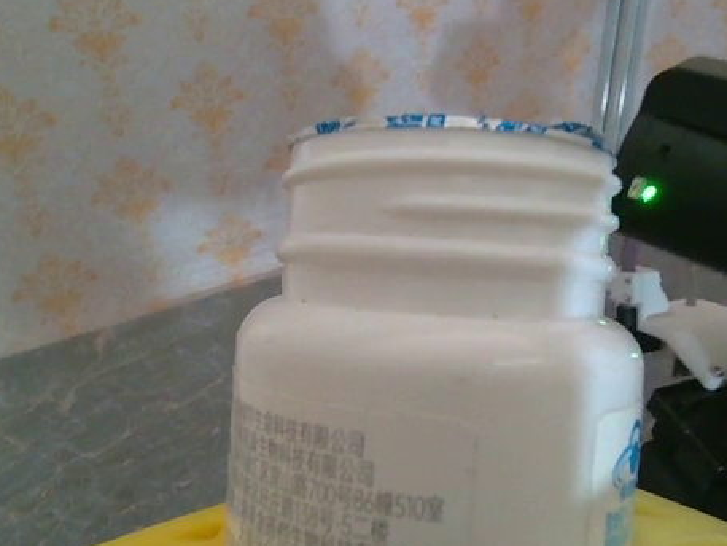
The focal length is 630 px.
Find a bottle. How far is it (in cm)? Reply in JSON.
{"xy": [436, 382], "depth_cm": 5.2}
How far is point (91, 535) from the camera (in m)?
0.322
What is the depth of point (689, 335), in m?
0.279
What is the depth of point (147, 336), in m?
0.486
